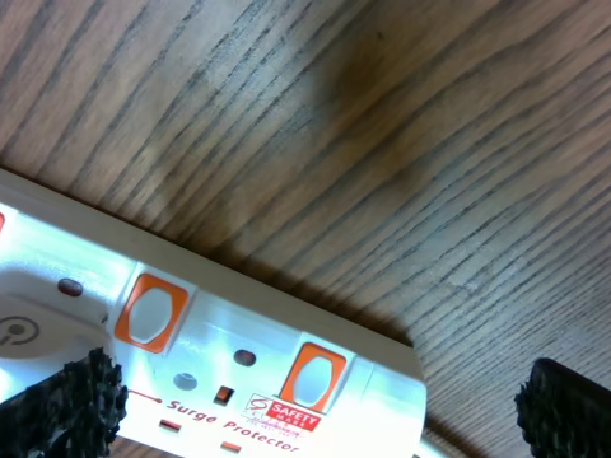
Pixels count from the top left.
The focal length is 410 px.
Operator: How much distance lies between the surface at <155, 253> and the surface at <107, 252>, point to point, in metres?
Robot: 0.014 m
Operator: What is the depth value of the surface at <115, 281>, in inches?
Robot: 4.9 in
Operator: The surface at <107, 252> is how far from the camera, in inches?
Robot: 4.9 in
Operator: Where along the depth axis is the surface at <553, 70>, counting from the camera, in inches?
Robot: 4.4 in
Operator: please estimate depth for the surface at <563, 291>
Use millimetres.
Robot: 142 mm
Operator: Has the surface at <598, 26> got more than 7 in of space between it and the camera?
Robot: no
